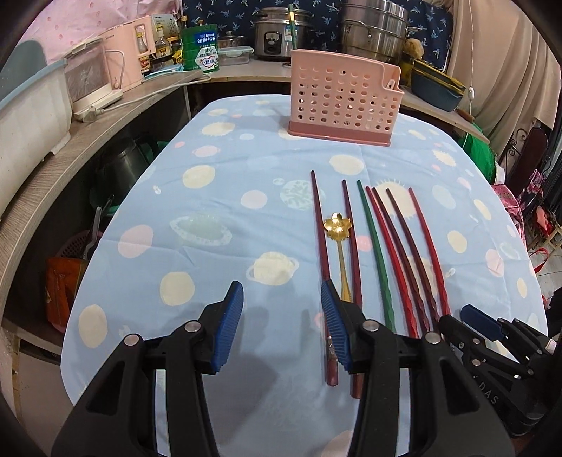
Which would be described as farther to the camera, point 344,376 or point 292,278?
point 292,278

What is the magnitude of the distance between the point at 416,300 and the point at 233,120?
0.415 m

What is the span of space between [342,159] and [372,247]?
0.490 feet

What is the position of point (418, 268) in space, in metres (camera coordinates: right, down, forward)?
(0.141, 0.041, 0.188)

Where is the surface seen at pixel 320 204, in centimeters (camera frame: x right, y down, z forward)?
(4.4, -2.6, 23.9)

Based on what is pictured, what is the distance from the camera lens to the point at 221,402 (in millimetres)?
116

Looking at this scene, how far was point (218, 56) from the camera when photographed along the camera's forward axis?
0.594 metres

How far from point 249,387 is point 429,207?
0.950 feet

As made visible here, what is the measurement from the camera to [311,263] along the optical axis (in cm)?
19.4

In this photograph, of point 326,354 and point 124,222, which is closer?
point 326,354

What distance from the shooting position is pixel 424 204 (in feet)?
0.801

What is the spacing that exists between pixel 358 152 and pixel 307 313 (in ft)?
0.838

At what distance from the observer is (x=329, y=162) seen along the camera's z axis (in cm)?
28.9

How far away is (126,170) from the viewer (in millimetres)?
457

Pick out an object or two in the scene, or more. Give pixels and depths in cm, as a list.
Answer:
- pink utensil holder [342,101]: 28.2 cm

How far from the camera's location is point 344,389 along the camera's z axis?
0.124m

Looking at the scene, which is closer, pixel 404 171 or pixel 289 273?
pixel 289 273

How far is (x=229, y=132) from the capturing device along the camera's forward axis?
34.5 centimetres
